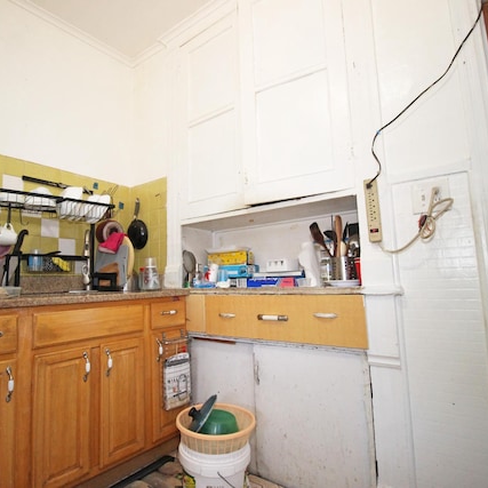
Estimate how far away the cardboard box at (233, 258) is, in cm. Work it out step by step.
Edges: (207, 258), (253, 256)
Actual span ≈ 32.5 cm
Span in pixels = √((253 - 207)² + (258 - 256)²) = 46 px
Focal length ≈ 310 px
Distance from the camera = focal length · actual span / span in pixels = 310 · 32.5 / 46 = 219.0 cm
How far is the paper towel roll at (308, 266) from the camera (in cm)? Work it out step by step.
Edges: (305, 241), (315, 286)
Actual span ≈ 27.1 cm
Span in pixels = √((315 - 305)² + (286 - 241)²) = 46 px
Distance from the camera = focal length · actual span / span in pixels = 310 · 27.1 / 46 = 182.6 cm
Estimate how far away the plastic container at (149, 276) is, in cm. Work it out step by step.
Edges: (148, 257), (150, 290)
Actual span ≈ 23.1 cm
Span in pixels = √((150 - 148)² + (290 - 257)²) = 33 px
Distance from the camera = focal length · actual span / span in pixels = 310 · 23.1 / 33 = 217.0 cm
